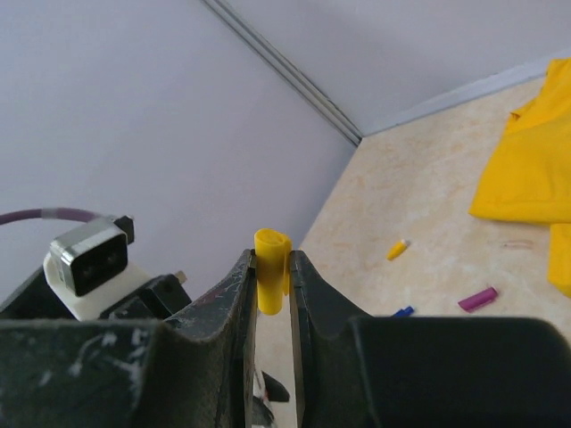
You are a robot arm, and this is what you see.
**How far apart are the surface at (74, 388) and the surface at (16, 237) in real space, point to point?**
78.1 cm

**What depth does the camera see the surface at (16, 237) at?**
64.4 cm

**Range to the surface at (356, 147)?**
98.4 cm

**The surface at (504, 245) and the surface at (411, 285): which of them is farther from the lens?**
the surface at (411, 285)

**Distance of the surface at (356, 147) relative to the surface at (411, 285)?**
57.7 cm

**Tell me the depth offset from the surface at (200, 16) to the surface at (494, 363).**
-77.4 cm

